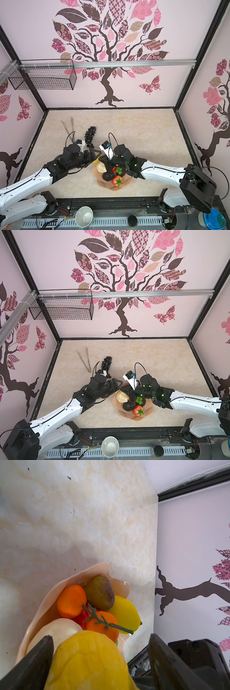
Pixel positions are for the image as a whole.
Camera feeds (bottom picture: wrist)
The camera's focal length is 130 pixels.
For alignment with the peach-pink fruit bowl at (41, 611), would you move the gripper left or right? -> Left.
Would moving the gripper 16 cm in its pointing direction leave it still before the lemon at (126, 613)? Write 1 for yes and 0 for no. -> 0
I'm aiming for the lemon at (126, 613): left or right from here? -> Right.
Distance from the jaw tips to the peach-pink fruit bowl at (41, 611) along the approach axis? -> Around 4.5 cm.
